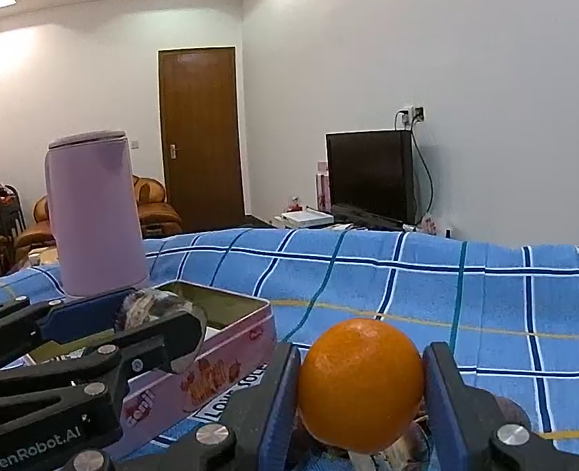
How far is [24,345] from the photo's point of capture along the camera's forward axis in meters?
0.171

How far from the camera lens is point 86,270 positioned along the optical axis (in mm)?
530

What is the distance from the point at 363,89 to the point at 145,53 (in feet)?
9.581

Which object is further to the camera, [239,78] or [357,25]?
[239,78]

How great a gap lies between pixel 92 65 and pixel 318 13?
262.2cm

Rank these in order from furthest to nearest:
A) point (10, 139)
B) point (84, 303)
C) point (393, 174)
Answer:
1. point (10, 139)
2. point (393, 174)
3. point (84, 303)

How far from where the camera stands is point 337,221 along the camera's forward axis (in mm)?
2413

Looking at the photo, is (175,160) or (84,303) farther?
(175,160)

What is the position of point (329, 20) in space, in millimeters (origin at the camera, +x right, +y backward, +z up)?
(222, -2545, 1427)

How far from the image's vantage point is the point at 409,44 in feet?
6.082

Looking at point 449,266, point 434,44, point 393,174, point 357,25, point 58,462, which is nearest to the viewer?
point 58,462

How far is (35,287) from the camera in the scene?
0.566m

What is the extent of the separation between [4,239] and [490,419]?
393.8 cm

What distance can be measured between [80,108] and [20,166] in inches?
34.72

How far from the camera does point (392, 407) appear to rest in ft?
0.333

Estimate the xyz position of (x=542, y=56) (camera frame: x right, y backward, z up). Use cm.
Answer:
(86.0, -118.4, 64.3)

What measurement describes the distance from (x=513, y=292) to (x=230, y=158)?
4.420 meters

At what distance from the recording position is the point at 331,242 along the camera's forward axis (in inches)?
20.91

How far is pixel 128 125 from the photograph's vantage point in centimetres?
415.5

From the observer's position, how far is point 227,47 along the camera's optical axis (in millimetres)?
4386

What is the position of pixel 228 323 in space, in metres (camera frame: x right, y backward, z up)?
(-0.063, -0.417, -0.088)

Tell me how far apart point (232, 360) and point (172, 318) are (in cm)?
17.0

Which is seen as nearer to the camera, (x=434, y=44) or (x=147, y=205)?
(x=434, y=44)
